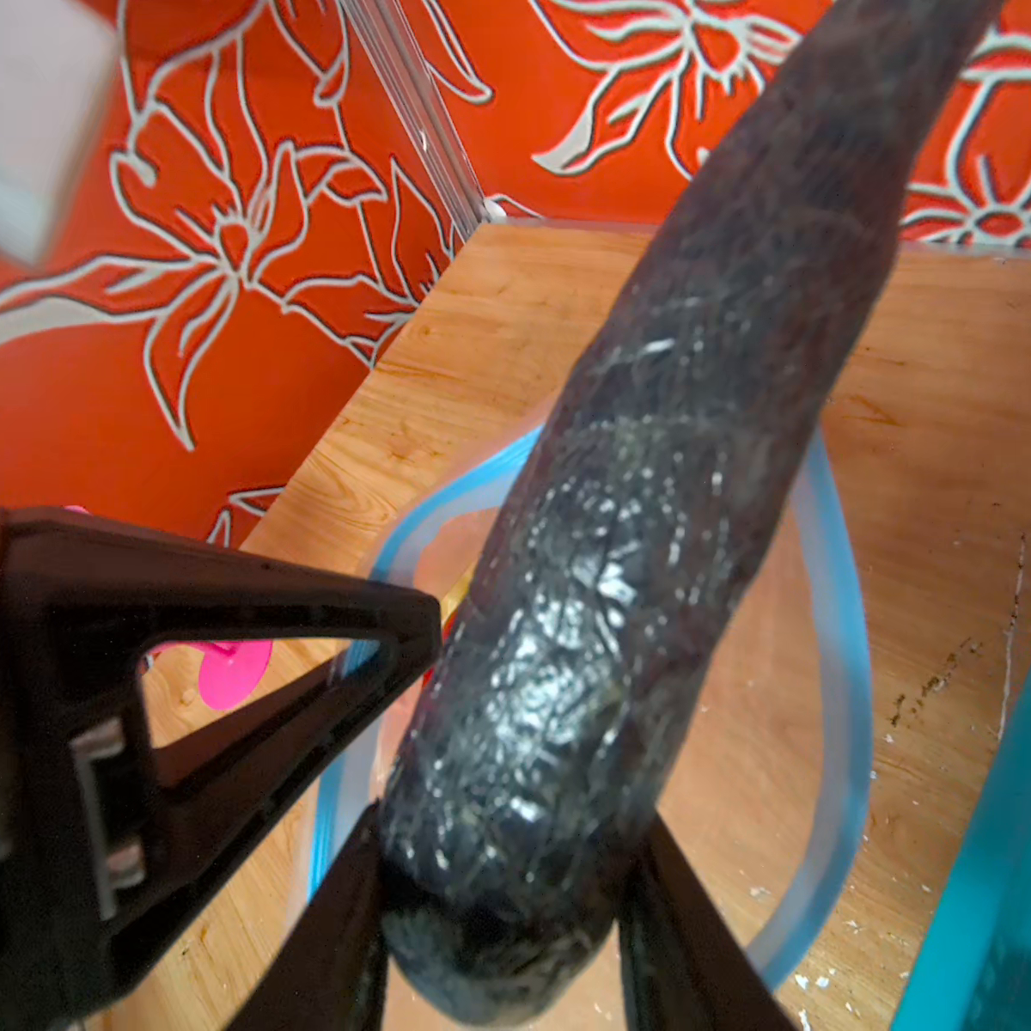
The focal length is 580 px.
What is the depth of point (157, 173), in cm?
47.3
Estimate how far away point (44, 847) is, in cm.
8.2
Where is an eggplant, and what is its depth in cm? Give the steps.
Location: (638, 537)
Endpoints: (543, 430), (775, 530)
Size in pixels = sqrt((775 - 543)^2 + (530 - 430)^2) = 253 px
Real size ≈ 2.9 cm
Depth = focal length * real size / size in pixels = 580 * 2.9 / 253 = 6.6 cm
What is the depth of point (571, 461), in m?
0.07
